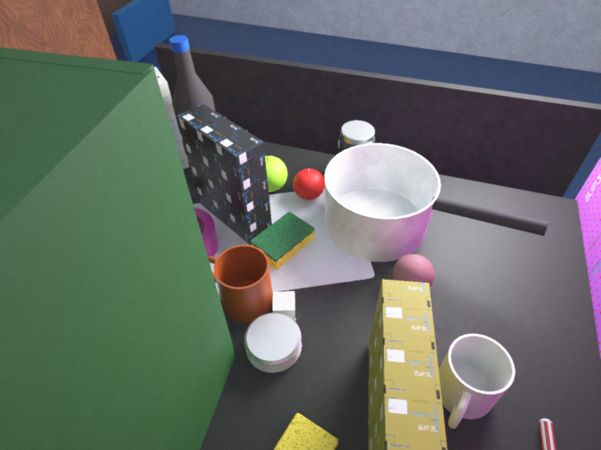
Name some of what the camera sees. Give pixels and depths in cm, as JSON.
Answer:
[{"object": "mug", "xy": [242, 274], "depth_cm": 72.7}, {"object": "can", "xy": [273, 342], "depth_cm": 62.9}, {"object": "pot", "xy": [393, 195], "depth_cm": 88.2}, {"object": "ball", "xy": [414, 269], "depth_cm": 67.9}]

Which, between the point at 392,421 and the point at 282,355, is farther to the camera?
the point at 282,355

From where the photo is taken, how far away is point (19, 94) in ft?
0.968

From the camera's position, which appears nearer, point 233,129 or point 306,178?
point 233,129

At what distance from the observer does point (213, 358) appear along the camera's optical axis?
55.6cm

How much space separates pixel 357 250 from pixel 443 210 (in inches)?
6.33

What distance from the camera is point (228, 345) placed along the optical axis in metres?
0.610

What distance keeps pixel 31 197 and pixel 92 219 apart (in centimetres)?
5.2

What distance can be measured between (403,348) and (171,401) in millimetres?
255

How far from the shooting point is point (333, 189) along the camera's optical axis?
0.841 m

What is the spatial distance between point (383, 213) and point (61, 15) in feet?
2.428

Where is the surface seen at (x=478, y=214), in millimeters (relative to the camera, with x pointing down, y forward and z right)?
(-16, 676, 280)

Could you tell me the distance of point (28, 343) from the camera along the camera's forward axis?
0.243 metres

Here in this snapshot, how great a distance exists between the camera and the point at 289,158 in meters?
0.979

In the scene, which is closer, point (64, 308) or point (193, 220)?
point (64, 308)

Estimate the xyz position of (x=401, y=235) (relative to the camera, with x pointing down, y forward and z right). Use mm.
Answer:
(17, 720, 170)

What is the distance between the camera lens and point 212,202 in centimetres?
82.6

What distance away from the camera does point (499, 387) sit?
1.894 ft
